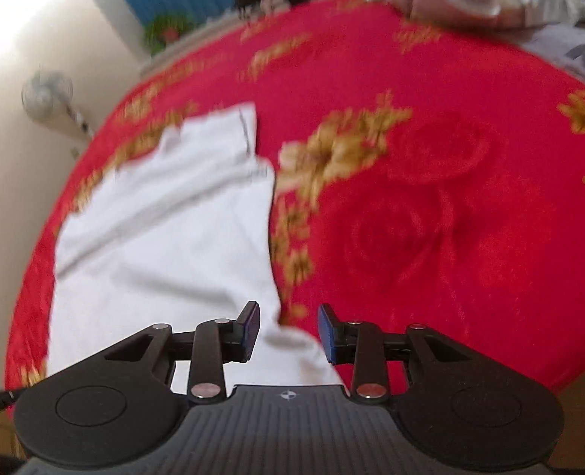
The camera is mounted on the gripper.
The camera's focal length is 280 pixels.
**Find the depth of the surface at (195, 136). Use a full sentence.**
The depth of the surface at (195, 136) is 412 mm.

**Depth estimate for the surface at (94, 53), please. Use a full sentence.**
From the lens, the surface at (94, 53) is about 1339 mm away.

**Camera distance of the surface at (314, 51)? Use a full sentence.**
The camera sees the surface at (314, 51) at a depth of 596 mm.

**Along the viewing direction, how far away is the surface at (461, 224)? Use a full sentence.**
The scene depth at the surface at (461, 224) is 226 mm.

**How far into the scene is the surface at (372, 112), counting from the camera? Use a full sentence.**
Measured from the camera, the surface at (372, 112) is 359 mm away.

